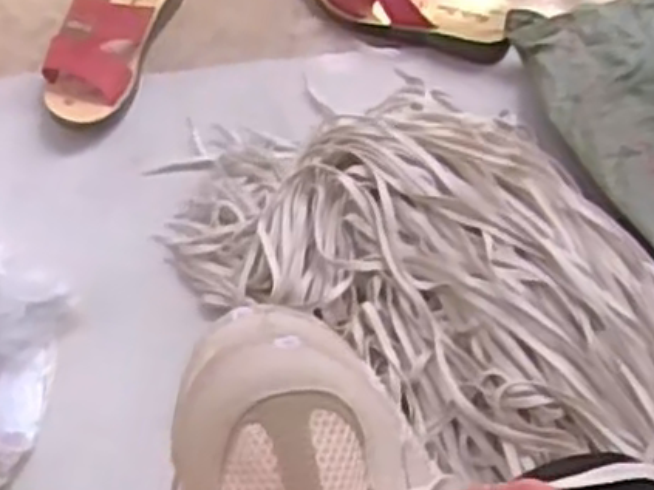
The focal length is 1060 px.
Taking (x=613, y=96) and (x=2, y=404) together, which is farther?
(x=613, y=96)

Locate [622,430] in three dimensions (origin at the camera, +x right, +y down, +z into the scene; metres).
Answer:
(0.221, 0.139, 0.797)

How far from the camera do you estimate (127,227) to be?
39.55 inches

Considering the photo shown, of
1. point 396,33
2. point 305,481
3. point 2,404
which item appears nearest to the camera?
point 305,481

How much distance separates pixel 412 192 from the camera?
893 millimetres

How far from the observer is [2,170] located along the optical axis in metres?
1.018

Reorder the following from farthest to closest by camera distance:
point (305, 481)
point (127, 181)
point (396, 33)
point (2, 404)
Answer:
point (396, 33) > point (127, 181) > point (2, 404) > point (305, 481)

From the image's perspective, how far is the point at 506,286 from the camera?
0.840 meters

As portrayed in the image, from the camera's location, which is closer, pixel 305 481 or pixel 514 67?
pixel 305 481

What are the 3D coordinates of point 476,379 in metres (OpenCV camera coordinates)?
(0.117, 0.105, 0.825)

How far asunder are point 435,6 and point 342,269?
0.342 metres

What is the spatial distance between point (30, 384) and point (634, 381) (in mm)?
493

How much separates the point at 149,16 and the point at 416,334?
0.440 metres

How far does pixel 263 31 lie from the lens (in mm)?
1129

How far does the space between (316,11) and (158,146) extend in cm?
23.6

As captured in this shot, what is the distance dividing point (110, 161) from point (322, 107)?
0.705 feet

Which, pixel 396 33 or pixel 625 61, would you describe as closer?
pixel 625 61

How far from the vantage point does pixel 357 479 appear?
0.398 meters

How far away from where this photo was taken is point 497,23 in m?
1.051

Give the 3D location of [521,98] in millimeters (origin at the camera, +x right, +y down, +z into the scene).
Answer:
(192, -145, 1050)

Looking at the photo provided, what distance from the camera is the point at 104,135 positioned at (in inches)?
41.03

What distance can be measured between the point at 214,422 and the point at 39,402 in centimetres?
52.7

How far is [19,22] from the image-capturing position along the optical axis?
3.783 ft
